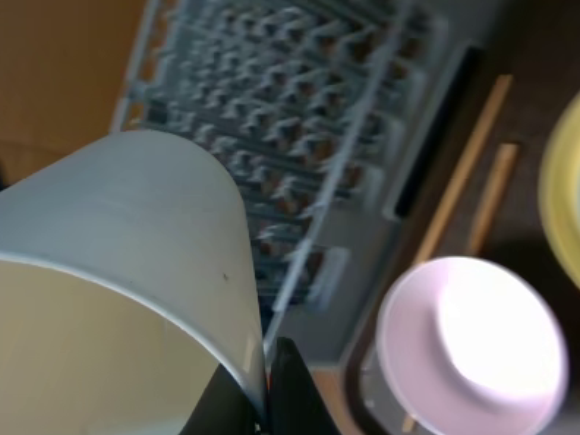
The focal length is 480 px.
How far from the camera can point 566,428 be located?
1.034 ft

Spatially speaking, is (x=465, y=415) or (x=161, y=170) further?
(x=465, y=415)

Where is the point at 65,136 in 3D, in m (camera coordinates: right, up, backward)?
(-0.409, 0.146, -0.832)

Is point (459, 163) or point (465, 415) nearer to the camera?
point (465, 415)

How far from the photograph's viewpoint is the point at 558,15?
0.34 meters

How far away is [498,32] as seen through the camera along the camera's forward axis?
0.37m

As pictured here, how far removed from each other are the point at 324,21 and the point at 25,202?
48.0cm

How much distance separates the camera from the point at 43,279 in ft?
0.38

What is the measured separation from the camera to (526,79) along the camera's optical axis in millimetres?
355

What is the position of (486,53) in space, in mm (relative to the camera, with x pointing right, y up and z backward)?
(152, 127, -375)

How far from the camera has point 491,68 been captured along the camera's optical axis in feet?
1.22

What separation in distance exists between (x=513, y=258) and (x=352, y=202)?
0.12 m

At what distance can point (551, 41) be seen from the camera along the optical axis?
34.4cm

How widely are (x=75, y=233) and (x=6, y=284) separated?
52 millimetres

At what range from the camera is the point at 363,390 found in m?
0.43

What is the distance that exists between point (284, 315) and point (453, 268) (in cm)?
13.5

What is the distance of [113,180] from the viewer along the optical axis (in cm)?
9.1

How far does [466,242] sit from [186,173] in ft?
1.02

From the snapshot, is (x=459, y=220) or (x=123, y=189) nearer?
(x=123, y=189)

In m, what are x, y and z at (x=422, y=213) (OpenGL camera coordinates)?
(0.109, 0.004, -0.402)

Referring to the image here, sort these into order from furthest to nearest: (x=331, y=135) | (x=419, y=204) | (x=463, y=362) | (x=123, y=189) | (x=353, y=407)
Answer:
1. (x=331, y=135)
2. (x=353, y=407)
3. (x=419, y=204)
4. (x=463, y=362)
5. (x=123, y=189)

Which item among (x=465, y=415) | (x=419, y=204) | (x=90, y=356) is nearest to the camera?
(x=90, y=356)

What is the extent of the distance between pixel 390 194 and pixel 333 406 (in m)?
0.21
